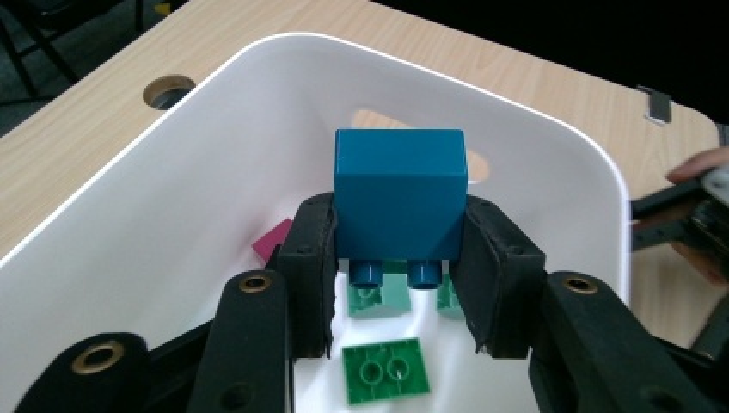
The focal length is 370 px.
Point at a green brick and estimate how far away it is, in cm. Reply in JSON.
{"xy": [385, 374], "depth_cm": 21.8}
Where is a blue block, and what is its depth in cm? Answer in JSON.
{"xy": [401, 172], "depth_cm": 9.5}
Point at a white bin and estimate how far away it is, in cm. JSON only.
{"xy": [124, 264], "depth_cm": 15.9}
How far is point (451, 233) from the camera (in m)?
0.10
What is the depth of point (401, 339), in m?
0.23
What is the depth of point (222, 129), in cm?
18.3
